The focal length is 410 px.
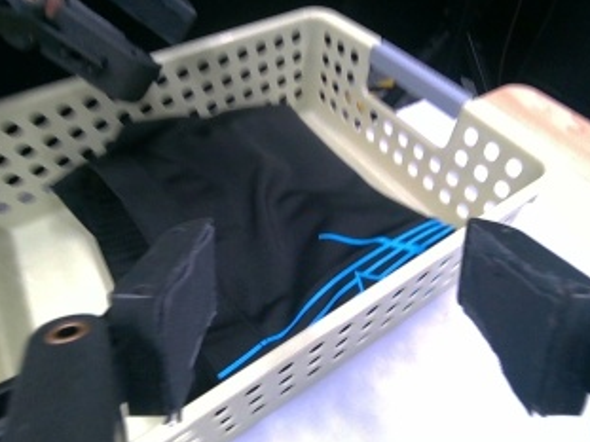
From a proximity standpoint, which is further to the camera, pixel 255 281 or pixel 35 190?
pixel 35 190

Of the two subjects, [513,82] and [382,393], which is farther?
[513,82]

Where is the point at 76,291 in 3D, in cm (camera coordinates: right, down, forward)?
(-12.9, 4.2, 24.6)

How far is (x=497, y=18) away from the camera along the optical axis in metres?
1.173

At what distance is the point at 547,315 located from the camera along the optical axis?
0.067m

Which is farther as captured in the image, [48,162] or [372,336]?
[48,162]

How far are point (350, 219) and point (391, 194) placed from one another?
0.243 ft

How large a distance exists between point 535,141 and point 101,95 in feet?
1.142

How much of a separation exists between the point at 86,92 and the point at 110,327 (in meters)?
0.222

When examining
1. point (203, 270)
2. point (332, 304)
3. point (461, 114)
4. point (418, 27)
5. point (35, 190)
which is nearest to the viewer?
point (203, 270)

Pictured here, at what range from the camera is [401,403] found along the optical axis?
0.672 feet

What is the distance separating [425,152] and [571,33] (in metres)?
1.191

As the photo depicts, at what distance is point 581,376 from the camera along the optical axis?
0.223ft

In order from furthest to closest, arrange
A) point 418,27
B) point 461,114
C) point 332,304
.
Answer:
point 418,27, point 461,114, point 332,304

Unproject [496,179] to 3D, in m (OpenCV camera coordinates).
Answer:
(0.111, -0.023, 0.224)

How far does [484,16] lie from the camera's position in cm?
118.7

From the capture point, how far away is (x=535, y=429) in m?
0.196

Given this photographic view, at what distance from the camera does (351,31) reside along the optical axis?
28.3 centimetres

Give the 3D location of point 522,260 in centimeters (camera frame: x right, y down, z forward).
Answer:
(4.2, 0.7, 7.5)

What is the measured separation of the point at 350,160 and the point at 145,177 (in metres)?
0.154

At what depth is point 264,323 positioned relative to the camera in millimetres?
198

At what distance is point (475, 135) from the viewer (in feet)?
0.744

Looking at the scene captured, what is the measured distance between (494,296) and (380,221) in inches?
5.71
